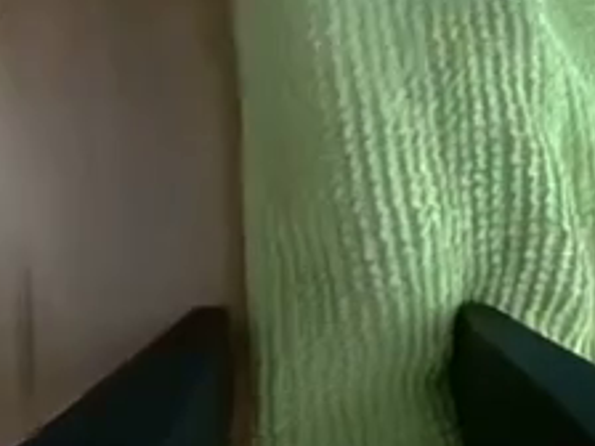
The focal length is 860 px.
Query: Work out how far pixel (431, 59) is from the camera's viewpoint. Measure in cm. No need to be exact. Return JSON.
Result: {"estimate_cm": 11}
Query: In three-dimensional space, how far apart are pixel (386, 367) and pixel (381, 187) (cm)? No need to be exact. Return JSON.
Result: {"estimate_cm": 2}
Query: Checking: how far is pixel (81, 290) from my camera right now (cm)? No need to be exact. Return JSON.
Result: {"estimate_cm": 10}
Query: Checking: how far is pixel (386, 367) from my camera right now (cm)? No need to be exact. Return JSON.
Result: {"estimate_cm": 10}
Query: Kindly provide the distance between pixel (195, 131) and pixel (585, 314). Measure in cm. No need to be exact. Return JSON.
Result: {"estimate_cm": 6}
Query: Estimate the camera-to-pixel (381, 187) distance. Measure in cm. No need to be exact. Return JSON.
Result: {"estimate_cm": 10}
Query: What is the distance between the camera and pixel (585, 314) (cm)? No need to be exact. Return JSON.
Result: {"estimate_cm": 11}
